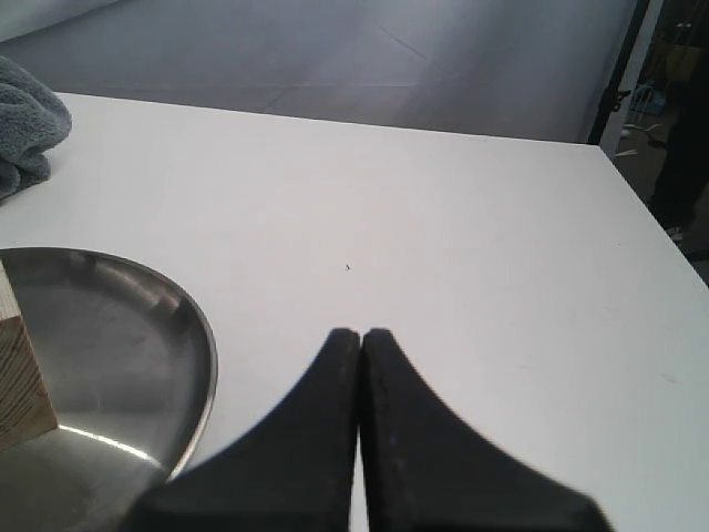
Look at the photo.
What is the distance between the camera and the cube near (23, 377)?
26.3cm
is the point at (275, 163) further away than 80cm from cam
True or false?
false
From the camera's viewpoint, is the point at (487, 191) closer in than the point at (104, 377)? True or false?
false
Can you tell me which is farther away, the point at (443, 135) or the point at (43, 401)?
the point at (443, 135)
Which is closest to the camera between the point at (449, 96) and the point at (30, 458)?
the point at (30, 458)
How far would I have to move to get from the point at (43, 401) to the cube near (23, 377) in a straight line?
2.0cm
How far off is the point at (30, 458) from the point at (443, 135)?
53.5cm
